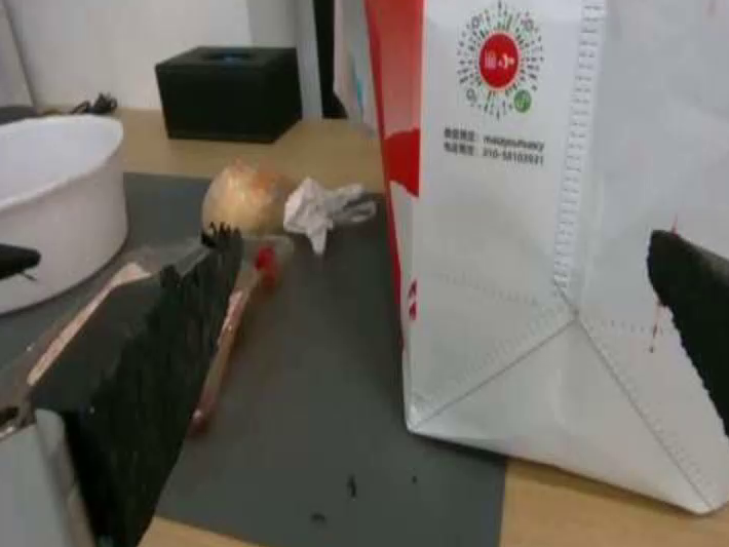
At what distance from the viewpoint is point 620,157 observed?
0.245m

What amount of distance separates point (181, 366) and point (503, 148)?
0.216m

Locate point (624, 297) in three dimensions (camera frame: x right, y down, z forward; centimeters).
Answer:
(14.4, 1.0, 26.5)

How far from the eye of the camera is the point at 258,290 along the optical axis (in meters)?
0.512

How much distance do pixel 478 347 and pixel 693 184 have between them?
0.457 feet

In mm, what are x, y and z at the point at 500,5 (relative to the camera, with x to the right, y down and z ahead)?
(71, -104, 251)

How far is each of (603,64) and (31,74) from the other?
3.973 feet

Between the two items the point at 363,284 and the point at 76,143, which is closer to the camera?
the point at 363,284

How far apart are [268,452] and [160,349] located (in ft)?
0.959

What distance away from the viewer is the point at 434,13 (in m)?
0.269

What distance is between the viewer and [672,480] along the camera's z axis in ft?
0.957

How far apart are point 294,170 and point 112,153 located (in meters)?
0.251

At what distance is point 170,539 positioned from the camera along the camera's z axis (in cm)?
33.0

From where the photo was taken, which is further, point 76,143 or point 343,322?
point 76,143

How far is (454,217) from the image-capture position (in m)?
0.299

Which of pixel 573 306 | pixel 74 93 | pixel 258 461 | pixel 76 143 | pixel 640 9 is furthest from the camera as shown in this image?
pixel 74 93

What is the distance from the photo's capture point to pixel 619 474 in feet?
0.990

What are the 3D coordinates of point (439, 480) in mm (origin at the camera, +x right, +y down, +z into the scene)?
(51, 104, 336)

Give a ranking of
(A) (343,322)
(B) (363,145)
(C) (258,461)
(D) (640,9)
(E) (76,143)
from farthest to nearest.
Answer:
(B) (363,145), (E) (76,143), (A) (343,322), (C) (258,461), (D) (640,9)

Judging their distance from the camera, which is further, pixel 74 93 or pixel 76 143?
pixel 74 93

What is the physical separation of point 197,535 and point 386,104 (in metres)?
0.238

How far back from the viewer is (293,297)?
1.648 ft

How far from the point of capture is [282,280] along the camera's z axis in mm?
525
